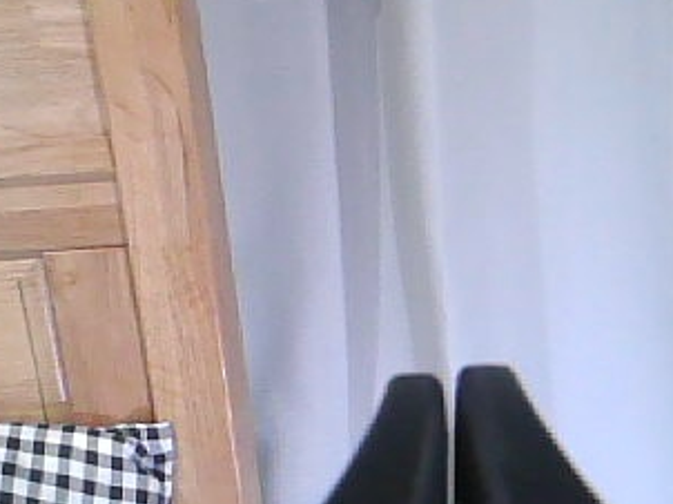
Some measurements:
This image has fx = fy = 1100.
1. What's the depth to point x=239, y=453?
0.903 m
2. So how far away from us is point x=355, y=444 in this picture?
1.000 m
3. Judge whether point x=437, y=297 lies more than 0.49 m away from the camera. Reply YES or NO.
YES
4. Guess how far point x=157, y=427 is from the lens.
0.888 m
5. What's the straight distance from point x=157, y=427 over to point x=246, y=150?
0.235 m
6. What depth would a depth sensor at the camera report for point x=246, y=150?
0.944 m
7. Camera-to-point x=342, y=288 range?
0.975 m
